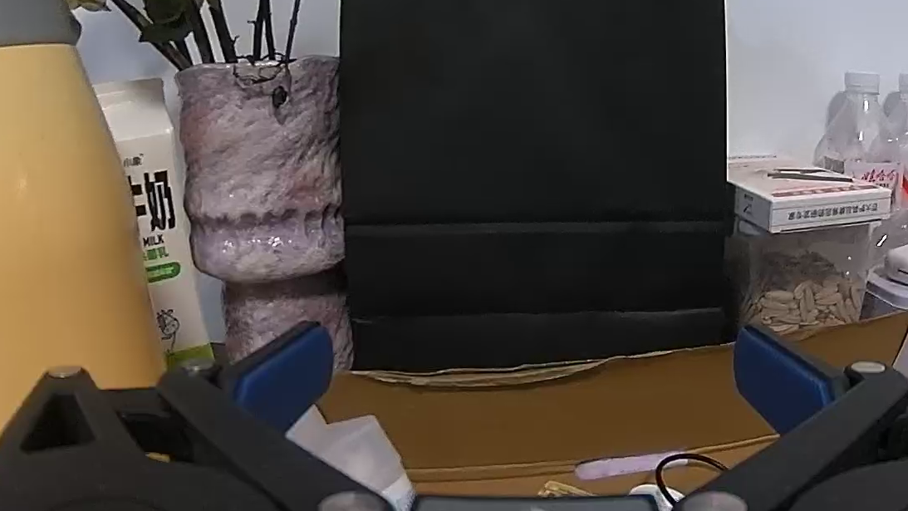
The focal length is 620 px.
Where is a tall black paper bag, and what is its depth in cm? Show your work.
Pixel: (535, 131)
Opposite edges: (340, 152), (727, 137)
Size in pixels = sqrt((727 - 340)^2 + (152 - 137)^2) = 387 px
Real size: about 25.1 cm
Depth = focal length * real size / size in pixels = 620 * 25.1 / 387 = 40.2 cm
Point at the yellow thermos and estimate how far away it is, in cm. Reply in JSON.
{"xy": [12, 223], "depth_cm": 16.6}
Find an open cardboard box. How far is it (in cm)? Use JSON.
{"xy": [535, 422], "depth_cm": 28.2}
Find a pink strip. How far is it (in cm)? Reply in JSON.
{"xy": [618, 468], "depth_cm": 28.8}
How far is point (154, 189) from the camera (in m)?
0.347
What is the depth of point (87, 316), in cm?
19.5
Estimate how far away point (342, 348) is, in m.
0.413
